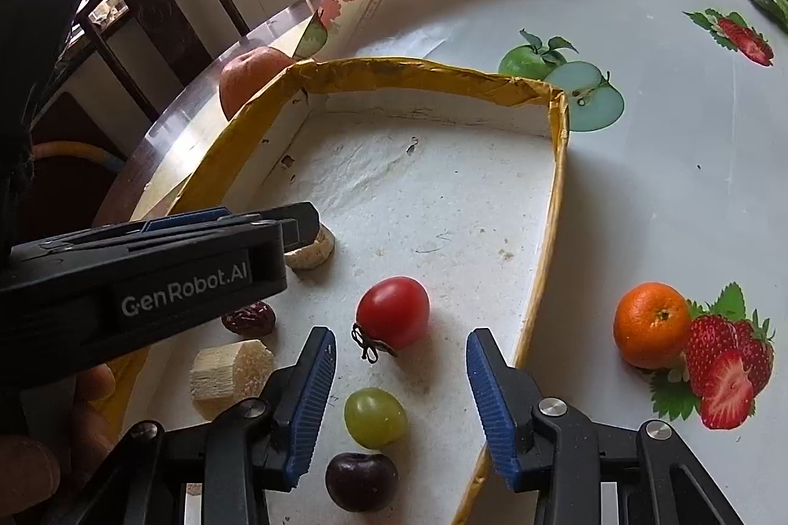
more distant of the dark grape near (359,481) / the red tomato near (393,309): the red tomato
true width of the red tomato near (393,309): 2.9cm
estimated depth of the green grape near (376,421): 13.1cm
